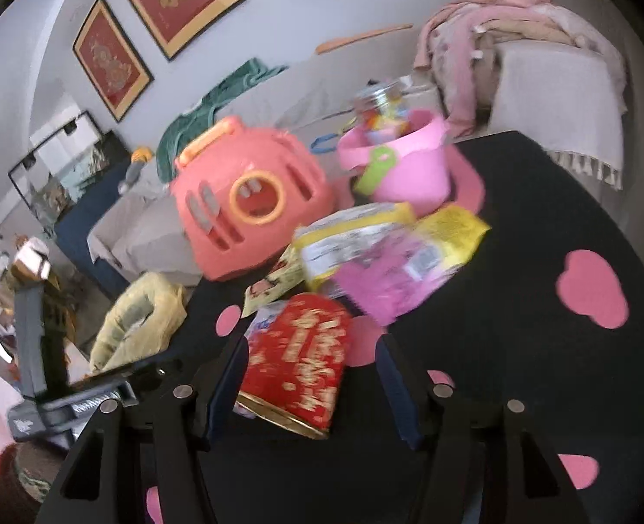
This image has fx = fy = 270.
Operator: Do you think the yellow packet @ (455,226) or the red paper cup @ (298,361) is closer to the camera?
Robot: the red paper cup
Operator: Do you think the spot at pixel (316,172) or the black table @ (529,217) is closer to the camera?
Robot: the black table @ (529,217)
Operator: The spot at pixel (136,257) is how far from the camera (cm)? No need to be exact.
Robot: approx. 126 cm
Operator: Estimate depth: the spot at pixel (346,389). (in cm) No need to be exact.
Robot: approx. 17 cm
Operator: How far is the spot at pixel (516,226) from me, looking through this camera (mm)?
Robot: approx. 192 mm
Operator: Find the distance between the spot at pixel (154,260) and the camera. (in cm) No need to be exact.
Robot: approx. 119 cm
